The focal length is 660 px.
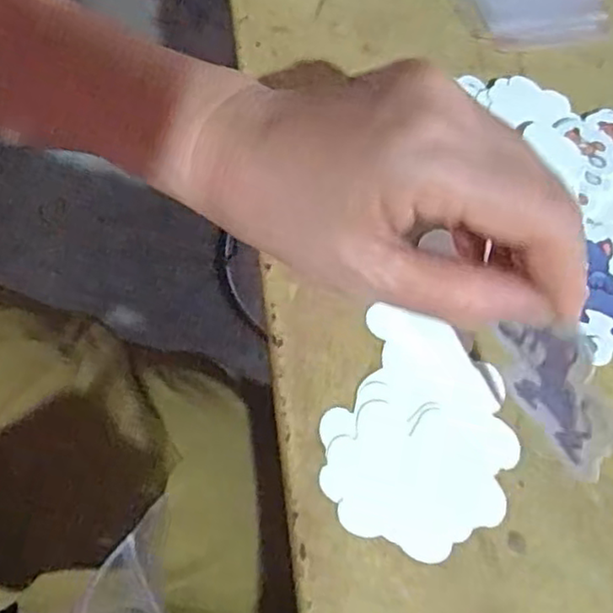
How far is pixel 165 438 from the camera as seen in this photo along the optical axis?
33.8 cm

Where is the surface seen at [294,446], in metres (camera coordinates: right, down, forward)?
(-0.006, 0.052, 0.267)

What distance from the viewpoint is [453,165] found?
0.183 meters

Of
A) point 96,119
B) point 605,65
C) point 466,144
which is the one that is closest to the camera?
point 466,144

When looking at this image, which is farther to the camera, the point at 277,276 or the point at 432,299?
the point at 277,276

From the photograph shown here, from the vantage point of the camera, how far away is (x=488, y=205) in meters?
0.186

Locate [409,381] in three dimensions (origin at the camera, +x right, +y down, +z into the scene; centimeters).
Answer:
(4.1, 2.9, 28.3)

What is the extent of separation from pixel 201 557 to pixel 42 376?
4.81 inches

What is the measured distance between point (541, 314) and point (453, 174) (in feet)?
0.177

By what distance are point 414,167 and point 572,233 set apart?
48 mm

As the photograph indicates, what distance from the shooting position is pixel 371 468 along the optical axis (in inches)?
10.49

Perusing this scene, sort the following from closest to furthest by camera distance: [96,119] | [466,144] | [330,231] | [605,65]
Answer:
[466,144]
[330,231]
[96,119]
[605,65]

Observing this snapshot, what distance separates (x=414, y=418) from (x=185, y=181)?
13.0 centimetres

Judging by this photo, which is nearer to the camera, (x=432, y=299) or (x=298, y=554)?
(x=432, y=299)

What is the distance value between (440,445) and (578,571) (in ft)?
0.201

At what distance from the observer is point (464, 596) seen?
0.257 meters

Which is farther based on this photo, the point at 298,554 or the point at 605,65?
the point at 605,65

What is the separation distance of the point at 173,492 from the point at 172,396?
0.156ft

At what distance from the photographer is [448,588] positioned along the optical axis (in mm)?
257

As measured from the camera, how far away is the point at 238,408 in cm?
35.0

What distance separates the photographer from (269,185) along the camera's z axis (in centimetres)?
20.6

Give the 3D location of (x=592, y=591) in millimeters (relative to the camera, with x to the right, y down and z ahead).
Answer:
(99, 98, 265)

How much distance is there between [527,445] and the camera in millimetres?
284
